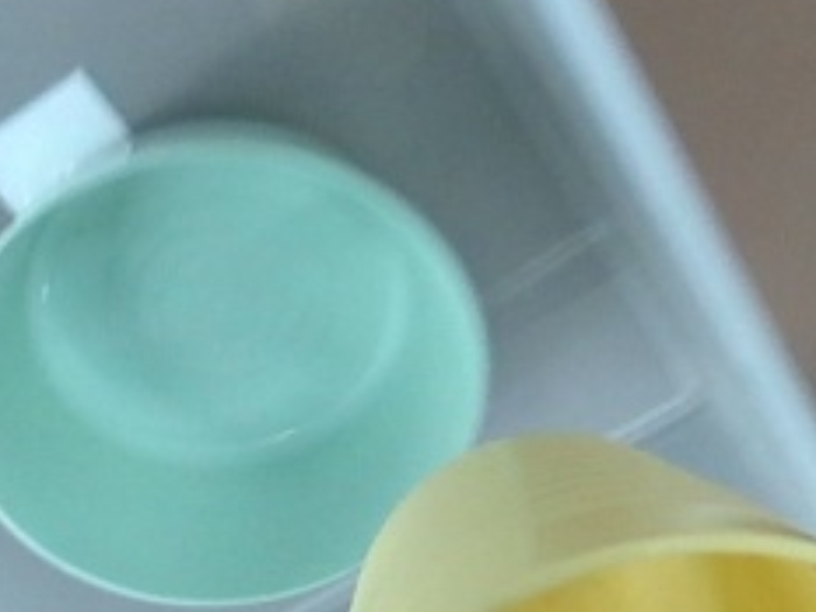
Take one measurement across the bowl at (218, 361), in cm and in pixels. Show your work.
Physical size ≈ 12.9 cm
Edges: (37, 552), (382, 185)
Size in the image = √((382 − 37)² + (552 − 185)²) = 504 px
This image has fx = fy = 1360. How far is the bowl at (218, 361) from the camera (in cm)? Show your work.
Distance from the camera = focal length × physical size / size in the image = 1360 × 12.9 / 504 = 34.8 cm
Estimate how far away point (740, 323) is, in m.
0.369
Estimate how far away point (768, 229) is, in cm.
36.1
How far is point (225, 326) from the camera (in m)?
0.352
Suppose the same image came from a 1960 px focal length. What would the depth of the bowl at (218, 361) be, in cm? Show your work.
Distance from the camera = focal length × physical size / size in the image = 1960 × 12.9 / 504 = 50.2 cm
